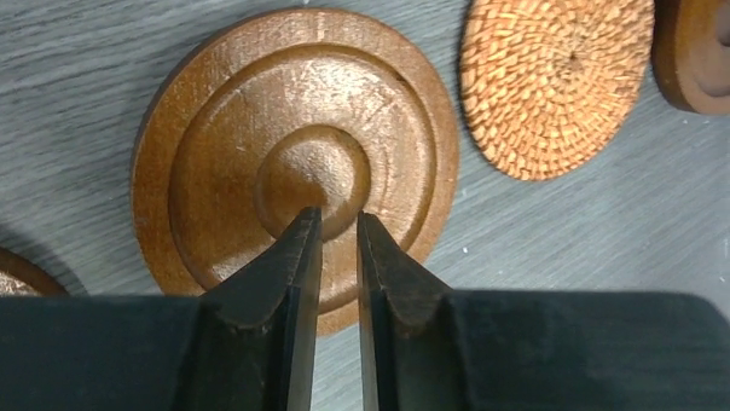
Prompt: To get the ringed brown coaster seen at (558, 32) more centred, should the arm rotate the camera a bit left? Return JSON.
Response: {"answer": "no"}

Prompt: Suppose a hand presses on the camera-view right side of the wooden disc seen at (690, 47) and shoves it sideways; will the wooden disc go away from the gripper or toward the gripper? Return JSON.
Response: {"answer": "toward the gripper"}

